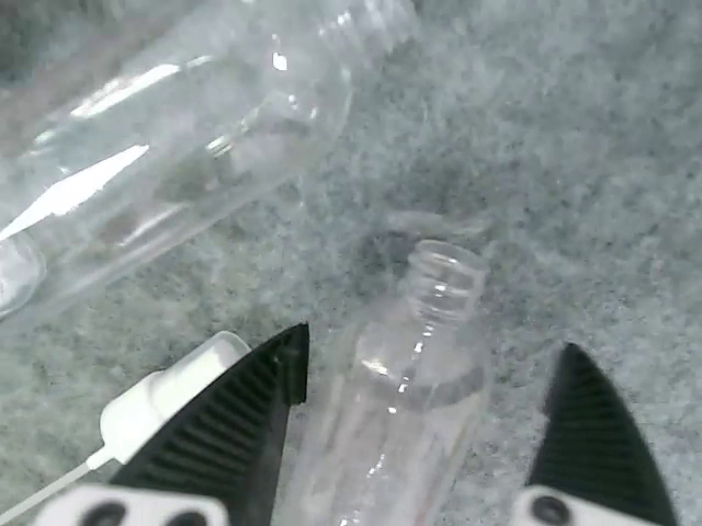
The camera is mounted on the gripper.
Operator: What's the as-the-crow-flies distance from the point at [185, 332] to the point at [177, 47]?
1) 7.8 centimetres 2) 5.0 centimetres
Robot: 1
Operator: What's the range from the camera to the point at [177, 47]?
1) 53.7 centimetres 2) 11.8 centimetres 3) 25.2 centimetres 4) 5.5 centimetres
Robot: 2
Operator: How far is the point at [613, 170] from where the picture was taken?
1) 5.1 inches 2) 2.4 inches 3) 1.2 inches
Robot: 1
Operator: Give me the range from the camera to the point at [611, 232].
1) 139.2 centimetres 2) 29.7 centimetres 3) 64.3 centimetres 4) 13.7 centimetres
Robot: 4
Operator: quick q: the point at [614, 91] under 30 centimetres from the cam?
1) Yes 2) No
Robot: 1
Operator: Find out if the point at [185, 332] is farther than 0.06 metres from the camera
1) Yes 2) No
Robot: 1
